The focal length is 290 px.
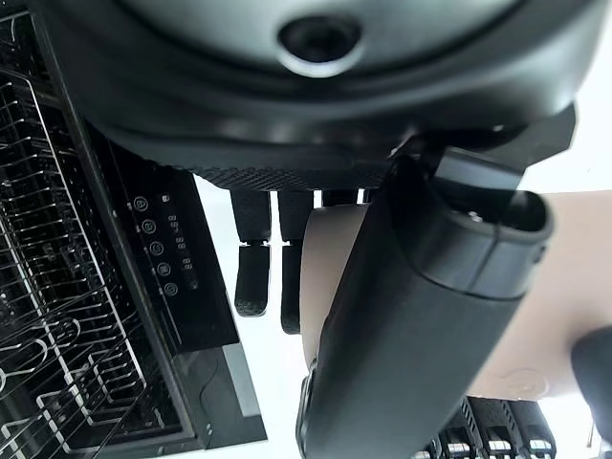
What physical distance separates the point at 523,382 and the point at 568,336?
0.020 m

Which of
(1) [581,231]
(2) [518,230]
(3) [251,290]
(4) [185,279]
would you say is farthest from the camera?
(4) [185,279]

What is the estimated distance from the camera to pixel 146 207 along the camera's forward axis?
13.31 inches

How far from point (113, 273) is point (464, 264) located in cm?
42.7

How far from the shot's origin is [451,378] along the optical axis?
0.070m

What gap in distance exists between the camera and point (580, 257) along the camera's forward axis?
0.285 ft

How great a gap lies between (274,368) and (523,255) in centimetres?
36.0

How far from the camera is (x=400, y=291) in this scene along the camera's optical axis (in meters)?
0.063

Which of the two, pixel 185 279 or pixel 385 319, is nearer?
pixel 385 319

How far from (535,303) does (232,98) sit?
9.9 cm

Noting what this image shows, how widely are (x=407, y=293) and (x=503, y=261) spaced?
0.75 inches

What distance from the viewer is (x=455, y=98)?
49mm

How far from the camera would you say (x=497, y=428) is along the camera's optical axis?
0.475 feet

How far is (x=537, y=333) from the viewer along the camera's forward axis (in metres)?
0.089

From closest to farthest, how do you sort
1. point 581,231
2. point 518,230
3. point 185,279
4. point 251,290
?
point 518,230 → point 581,231 → point 251,290 → point 185,279

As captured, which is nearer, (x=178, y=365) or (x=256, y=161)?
(x=256, y=161)

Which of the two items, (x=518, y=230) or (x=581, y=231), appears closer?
(x=518, y=230)

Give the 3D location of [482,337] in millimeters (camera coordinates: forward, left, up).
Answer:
(64, -36, -21)

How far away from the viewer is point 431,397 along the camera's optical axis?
0.073 metres

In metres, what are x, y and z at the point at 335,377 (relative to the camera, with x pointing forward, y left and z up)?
(0.081, -0.004, -0.038)

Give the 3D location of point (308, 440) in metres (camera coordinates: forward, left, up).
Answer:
(0.092, 0.004, -0.063)

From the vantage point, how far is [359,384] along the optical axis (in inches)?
2.94

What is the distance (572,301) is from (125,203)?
399 millimetres
